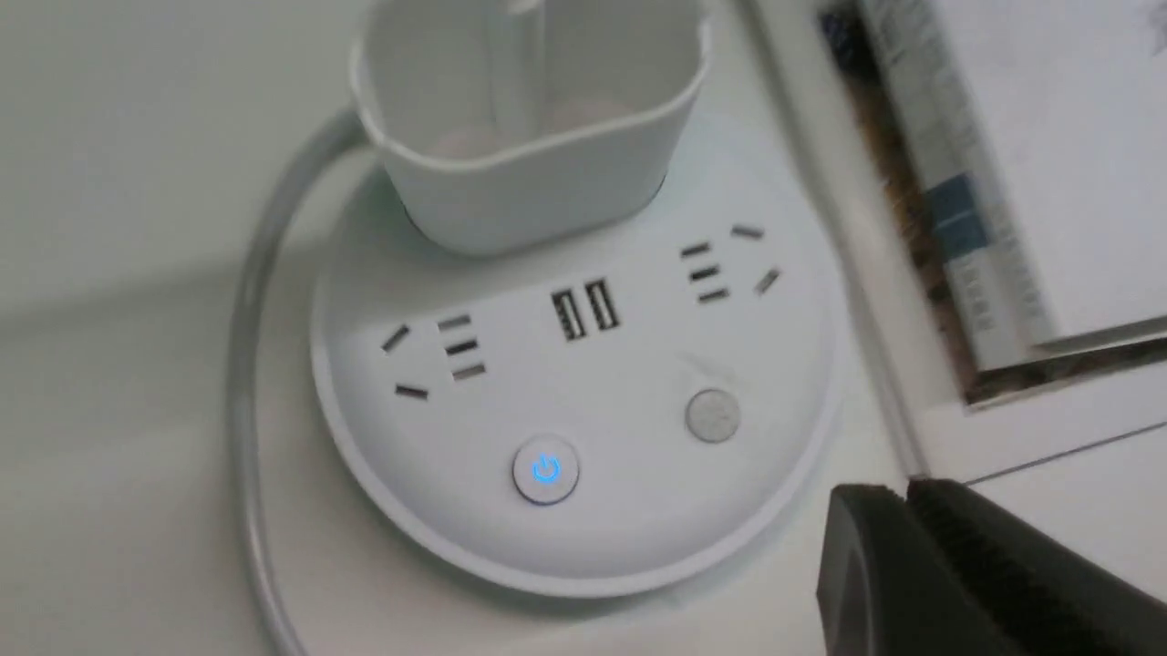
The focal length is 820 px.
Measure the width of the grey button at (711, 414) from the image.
0.5 inches.

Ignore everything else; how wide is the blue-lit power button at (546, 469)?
0.6 inches.

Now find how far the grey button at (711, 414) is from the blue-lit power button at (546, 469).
1.7 inches.

